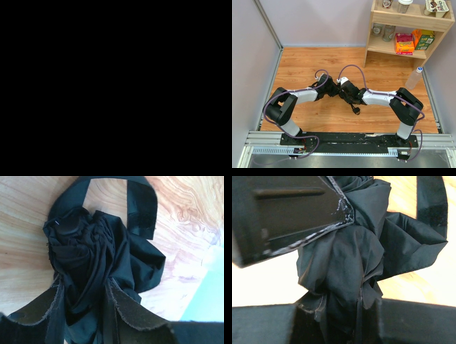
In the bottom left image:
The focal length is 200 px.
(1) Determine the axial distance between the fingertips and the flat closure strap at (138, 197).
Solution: About 8.1 centimeters.
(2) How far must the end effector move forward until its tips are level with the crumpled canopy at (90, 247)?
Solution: About 0.5 centimeters.
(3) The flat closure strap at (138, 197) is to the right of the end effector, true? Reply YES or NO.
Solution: YES.
